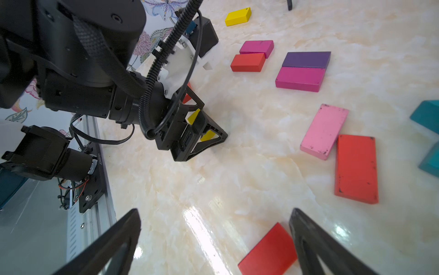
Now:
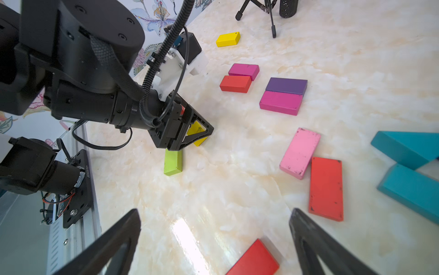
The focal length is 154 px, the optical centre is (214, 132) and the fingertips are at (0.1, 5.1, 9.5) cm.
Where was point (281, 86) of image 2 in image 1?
[300, 60]
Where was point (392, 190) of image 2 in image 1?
[437, 169]
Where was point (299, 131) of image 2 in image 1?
[323, 108]
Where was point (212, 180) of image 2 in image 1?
[225, 164]
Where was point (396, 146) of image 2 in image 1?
out of view
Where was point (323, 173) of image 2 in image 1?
[352, 152]
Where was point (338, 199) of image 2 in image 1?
[371, 180]
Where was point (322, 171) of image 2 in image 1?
[351, 150]
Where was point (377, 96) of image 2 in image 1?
[417, 64]
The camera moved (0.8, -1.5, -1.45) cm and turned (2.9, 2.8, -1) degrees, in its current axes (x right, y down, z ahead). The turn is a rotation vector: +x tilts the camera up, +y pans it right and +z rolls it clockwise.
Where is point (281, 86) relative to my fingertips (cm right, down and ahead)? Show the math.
Same point in image 1: (300, 60)
Lens distortion: small, but non-square pixels can throw off triangulation
Depth ≈ 26.4 cm
Right of the camera ≈ 11.6 cm
Down from the camera ≈ -7.4 cm
Offset = (right, down, depth) − fingertips = (11.6, -7.4, 26.4) − (0.1, 5.1, 9.5) = (11.5, -12.5, 16.9) cm
Would closing now pinch that exact spot? no
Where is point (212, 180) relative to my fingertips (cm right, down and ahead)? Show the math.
Same point in image 1: (225, 164)
Lens distortion: small
With the camera's turn undone = (225, 164) rotated by (-2.9, -2.8, 1) degrees = (217, 172)
Parallax in y = 172 − 180 = -8 px, too small to triangulate
Depth ≈ 24.7 cm
Right of the camera ≈ -0.4 cm
Down from the camera ≈ 7.3 cm
Offset = (right, down, depth) − fingertips = (-0.4, 7.3, 24.7) − (0.1, 5.1, 9.5) = (-0.5, 2.2, 15.2) cm
Would closing now pinch that exact spot? no
